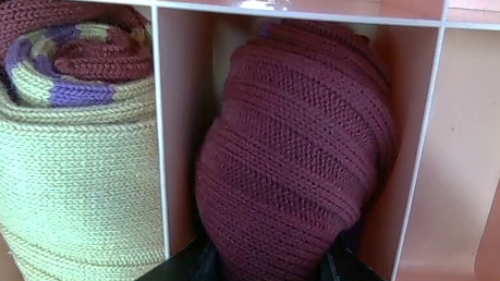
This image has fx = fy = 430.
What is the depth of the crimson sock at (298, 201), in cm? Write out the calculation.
Actual span ≈ 4.4 cm
Endpoints: (197, 168), (356, 220)
Apparent span = √((356 - 197)² + (220 - 168)²) = 167 px
Depth = focal length × actual span / apparent span = 430 × 4.4 / 167 = 11.3 cm
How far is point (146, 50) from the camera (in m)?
0.117
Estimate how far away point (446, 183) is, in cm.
17.3
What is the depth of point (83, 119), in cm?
9.5
